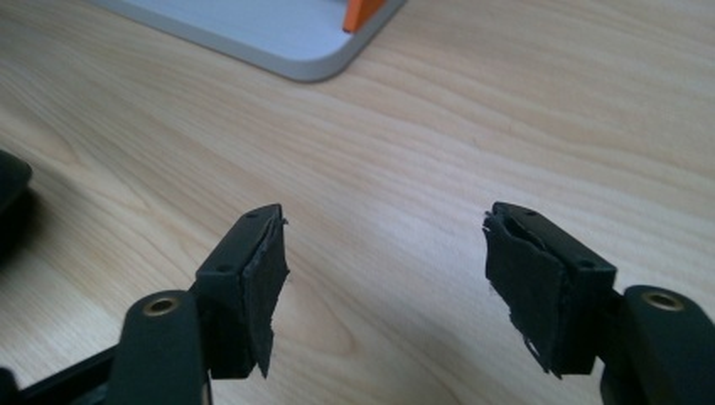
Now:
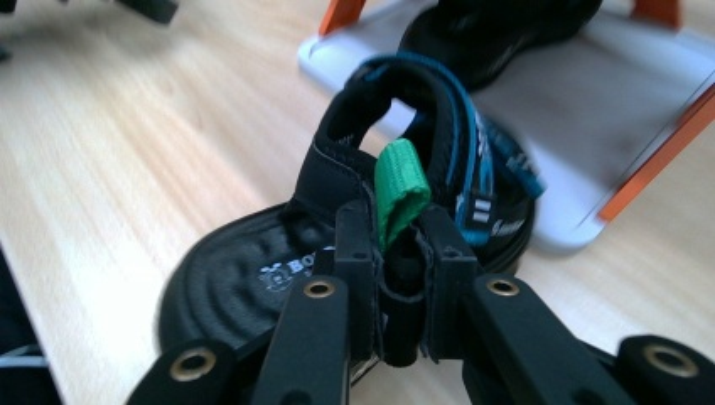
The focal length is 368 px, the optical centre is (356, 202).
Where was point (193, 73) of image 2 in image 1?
out of view
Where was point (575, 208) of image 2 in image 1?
[327, 29]
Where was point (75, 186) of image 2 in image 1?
out of view
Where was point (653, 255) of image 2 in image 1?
[415, 57]
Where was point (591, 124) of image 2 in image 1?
out of view
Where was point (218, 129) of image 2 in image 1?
out of view
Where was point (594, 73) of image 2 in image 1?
out of view
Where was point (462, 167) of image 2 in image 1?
out of view
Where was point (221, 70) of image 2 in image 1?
out of view
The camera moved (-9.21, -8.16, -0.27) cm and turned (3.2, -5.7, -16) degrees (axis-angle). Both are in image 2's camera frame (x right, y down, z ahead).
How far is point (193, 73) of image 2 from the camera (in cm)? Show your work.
In image 1: out of view, so can't triangulate
Estimated depth ≈ 28.4 cm
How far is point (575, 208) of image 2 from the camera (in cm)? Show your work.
In image 1: (327, 29)
Lens distortion: small
With the camera's turn undone = (327, 29) rotated by (-3.2, 5.7, 16) degrees = (408, 56)
Shift in x = 408 - 575 = -167 px
Pixels from centre = 408 - 356 = 52 px
Depth = (focal length · move right - pixels from centre · move ahead) / shift = (368 · (-9.21) - 52 · (-0.27)) / (-167) = (-3389.28 - (-14.04)) / (-167) = -3375.24 / (-167) = 20.2 cm
